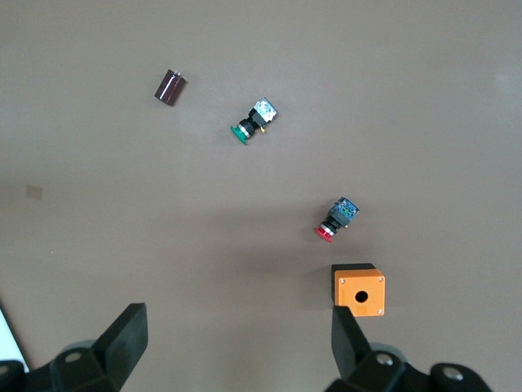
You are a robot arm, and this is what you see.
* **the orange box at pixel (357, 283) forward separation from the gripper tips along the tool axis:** 34.6 cm
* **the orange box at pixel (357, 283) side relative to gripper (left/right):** Right
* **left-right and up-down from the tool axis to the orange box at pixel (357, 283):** Right 17.1 cm and down 12.5 cm
